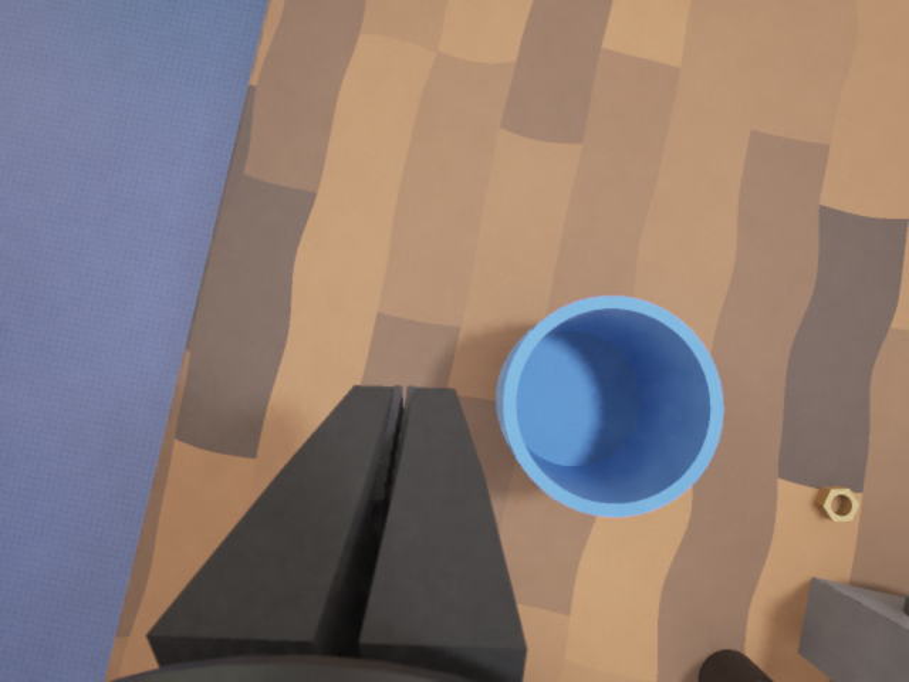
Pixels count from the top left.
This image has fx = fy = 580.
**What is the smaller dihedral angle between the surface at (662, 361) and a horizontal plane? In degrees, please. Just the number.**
88

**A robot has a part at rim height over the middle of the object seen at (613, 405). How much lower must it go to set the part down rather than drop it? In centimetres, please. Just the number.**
6.1

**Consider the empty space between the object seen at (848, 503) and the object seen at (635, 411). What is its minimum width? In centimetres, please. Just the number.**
7.9

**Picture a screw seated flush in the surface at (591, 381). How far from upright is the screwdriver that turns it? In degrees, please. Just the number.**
0

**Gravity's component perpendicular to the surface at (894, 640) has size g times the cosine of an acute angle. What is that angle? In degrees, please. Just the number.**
90

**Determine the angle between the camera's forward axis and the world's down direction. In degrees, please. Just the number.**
4

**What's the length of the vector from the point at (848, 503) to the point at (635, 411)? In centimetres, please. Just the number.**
9.6

